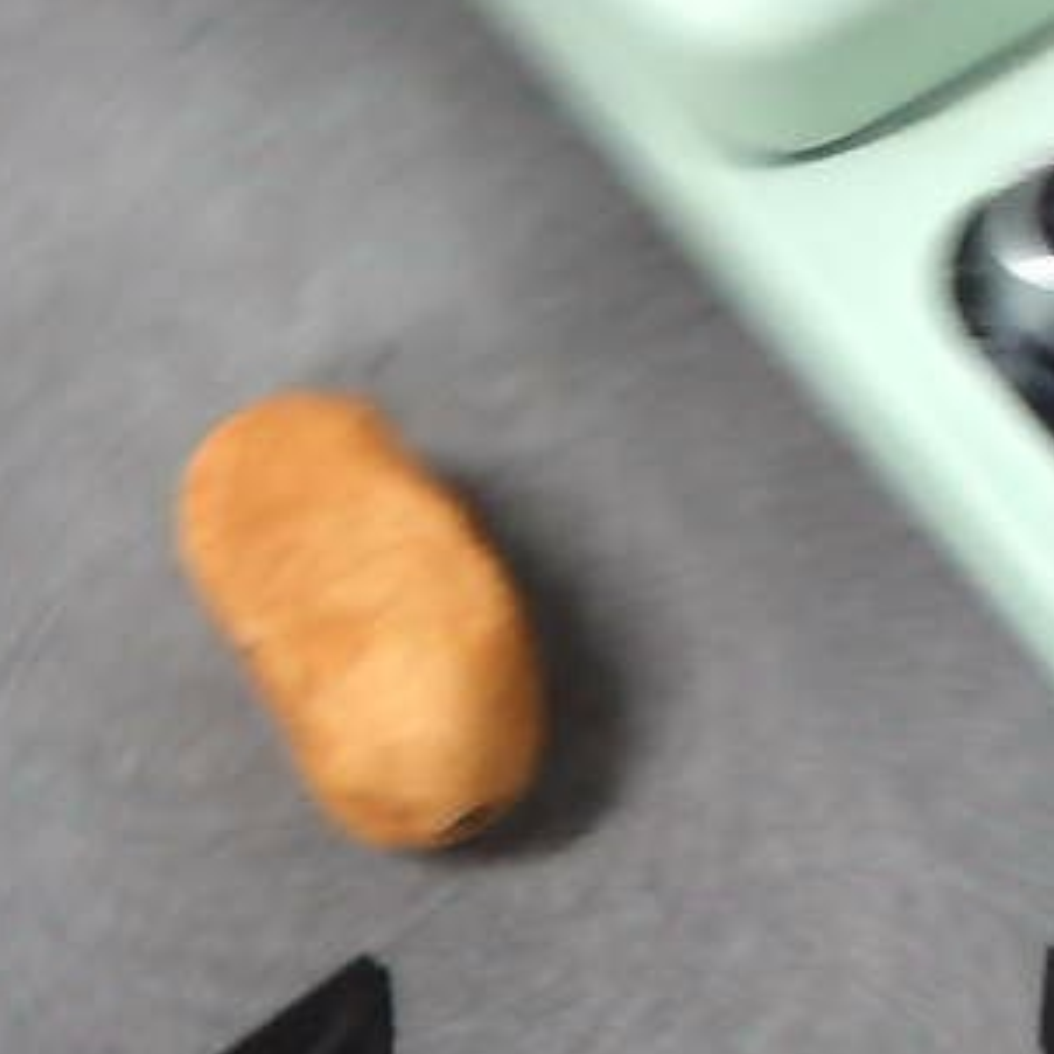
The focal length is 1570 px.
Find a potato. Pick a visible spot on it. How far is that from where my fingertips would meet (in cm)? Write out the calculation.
Where the fingertips would meet: pixel (723, 1007), depth ≈ 12.3 cm
Potato: pixel (369, 607), depth ≈ 27.5 cm
Forward = object depth − fingertip depth = 27.5 − 12.3 = 15.2 cm
Right of the fingertips ≈ -6.0 cm
Down from the fingertips ≈ -3.3 cm
Distance = √(forward² + right² + down²) = √(15.2² + (-6.0)² + (-3.3)²) = 16.7 cm
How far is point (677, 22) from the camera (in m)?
0.281
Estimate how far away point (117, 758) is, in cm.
31.2
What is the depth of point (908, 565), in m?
0.325
